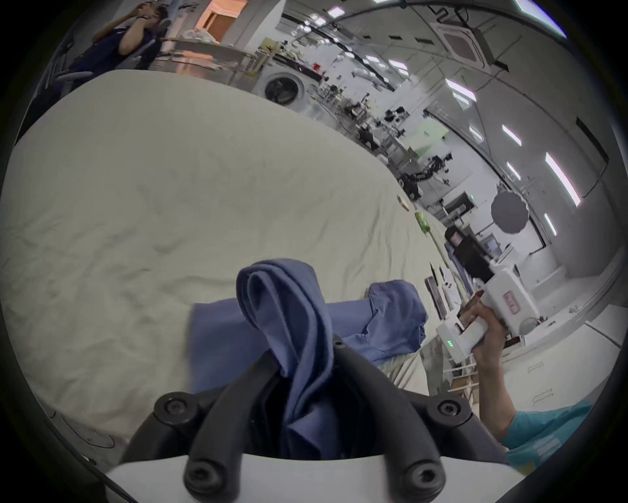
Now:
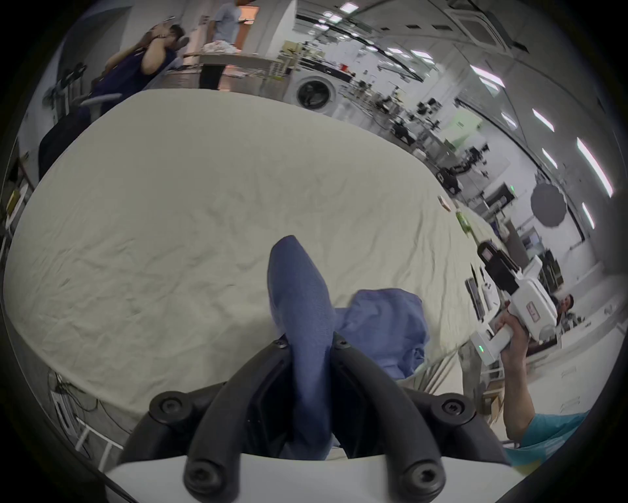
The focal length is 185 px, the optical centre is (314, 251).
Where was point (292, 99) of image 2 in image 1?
[259, 93]
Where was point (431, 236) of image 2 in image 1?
[388, 232]
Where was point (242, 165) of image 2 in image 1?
[187, 143]
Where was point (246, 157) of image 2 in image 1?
[193, 136]
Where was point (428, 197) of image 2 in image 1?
[386, 195]
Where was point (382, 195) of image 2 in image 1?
[336, 187]
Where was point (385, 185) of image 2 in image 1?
[341, 177]
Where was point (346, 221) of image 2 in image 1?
[292, 207]
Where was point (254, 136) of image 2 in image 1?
[207, 117]
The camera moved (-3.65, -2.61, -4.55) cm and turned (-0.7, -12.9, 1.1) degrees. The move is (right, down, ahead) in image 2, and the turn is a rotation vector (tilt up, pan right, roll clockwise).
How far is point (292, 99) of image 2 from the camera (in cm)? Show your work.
Same point in image 1: (259, 93)
Lens distortion: too large to triangulate
Depth ≈ 151.1 cm
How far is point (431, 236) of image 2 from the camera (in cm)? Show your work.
Same point in image 1: (388, 232)
Lens distortion: too large to triangulate
Depth ≈ 56.8 cm
